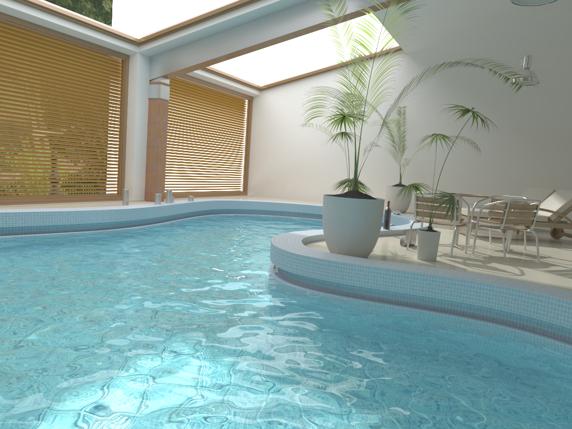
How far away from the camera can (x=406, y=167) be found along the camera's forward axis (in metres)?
13.3

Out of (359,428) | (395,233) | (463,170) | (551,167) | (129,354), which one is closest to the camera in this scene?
(359,428)

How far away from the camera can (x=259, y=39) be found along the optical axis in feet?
30.8

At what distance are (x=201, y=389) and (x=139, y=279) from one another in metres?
2.44

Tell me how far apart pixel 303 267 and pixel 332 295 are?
1.31 ft

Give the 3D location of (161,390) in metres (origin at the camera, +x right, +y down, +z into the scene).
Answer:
(-0.63, 0.89, 2.51)

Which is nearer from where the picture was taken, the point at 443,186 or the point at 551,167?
the point at 551,167

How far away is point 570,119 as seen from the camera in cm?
1163

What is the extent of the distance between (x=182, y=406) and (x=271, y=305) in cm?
188

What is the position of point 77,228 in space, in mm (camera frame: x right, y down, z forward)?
(-3146, 206, 7471)

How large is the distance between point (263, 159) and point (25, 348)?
1239 centimetres

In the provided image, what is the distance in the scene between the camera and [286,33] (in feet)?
30.0

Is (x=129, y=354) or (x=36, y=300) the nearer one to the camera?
(x=129, y=354)

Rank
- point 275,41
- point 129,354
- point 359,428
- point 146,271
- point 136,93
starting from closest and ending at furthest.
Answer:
1. point 359,428
2. point 129,354
3. point 146,271
4. point 275,41
5. point 136,93

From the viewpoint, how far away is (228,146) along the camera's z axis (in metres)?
14.5

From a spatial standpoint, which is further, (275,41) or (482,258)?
(275,41)

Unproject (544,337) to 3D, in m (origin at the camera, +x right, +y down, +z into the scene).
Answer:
(1.98, 0.94, 3.79)

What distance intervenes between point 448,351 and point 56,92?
27.4ft

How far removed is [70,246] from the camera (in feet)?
20.6

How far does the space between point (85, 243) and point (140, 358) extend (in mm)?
4057

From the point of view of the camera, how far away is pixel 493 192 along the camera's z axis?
12.4 metres

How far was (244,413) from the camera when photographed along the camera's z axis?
233 cm

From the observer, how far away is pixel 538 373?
307cm
